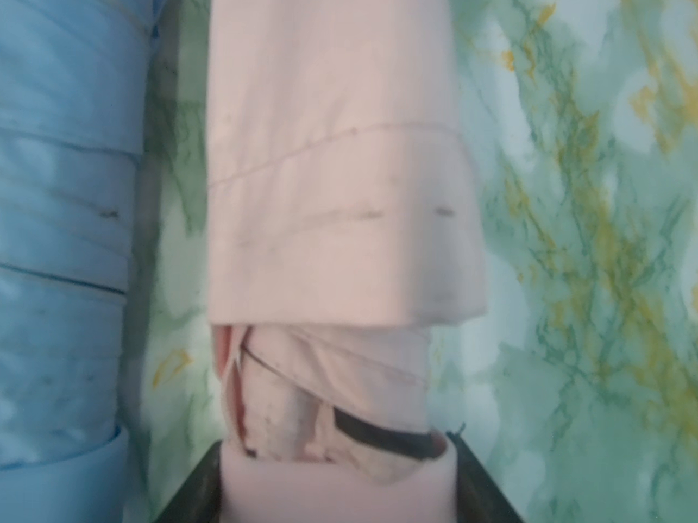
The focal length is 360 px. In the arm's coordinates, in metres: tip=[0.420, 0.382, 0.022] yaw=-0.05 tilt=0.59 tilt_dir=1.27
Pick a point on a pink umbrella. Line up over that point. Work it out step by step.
Pink umbrella: pixel (344, 385)
Spot straight below the gripper: (323, 461)
Offset right in the picture ≈ -0.001 m
Offset up in the picture ≈ 0.025 m
Picture right, in the arm's axes = (cos(yaw), sin(yaw)) = (cos(-0.05), sin(-0.05)) = (0.999, -0.050)
Picture up, in the arm's axes = (-sin(yaw), cos(yaw)) = (0.050, 0.999)
Move = offset right × picture right + offset up × picture up = -0.001 × (0.999, -0.050) + 0.025 × (0.050, 0.999) = (0.000, 0.025) m
Target = tip + move = (0.420, 0.382) + (0.000, 0.025) = (0.420, 0.407) m
Distance to move = √(0.000² + 0.025²) = 0.025 m
Lined up to begin with (within 0.02 m)? 0.025 ≥ 0.02, so no
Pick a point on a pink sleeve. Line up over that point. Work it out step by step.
Pink sleeve: pixel (344, 162)
Spot straight below the gripper: (323, 461)
Offset right in the picture ≈ -0.002 m
Offset up in the picture ≈ 0.063 m
Picture right, in the arm's axes = (cos(yaw), sin(yaw)) = (cos(-0.05), sin(-0.05)) = (0.999, -0.050)
Picture up, in the arm's axes = (-sin(yaw), cos(yaw)) = (0.050, 0.999)
Move = offset right × picture right + offset up × picture up = -0.002 × (0.999, -0.050) + 0.063 × (0.050, 0.999) = (0.001, 0.063) m
Target = tip + move = (0.420, 0.382) + (0.001, 0.063) = (0.421, 0.445) m
Distance to move = √(0.001² + 0.063²) = 0.063 m
Lined up to begin with (within 0.02 m)? 0.063 ≥ 0.02, so no
